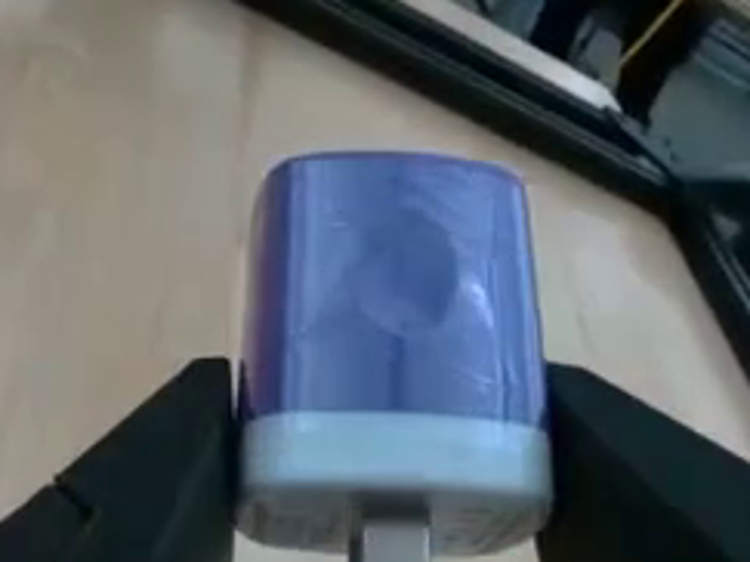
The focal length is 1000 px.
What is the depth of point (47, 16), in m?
0.42
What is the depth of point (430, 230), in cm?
9.0
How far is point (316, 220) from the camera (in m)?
0.09
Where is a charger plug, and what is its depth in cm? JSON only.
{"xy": [390, 335], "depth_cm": 8.6}
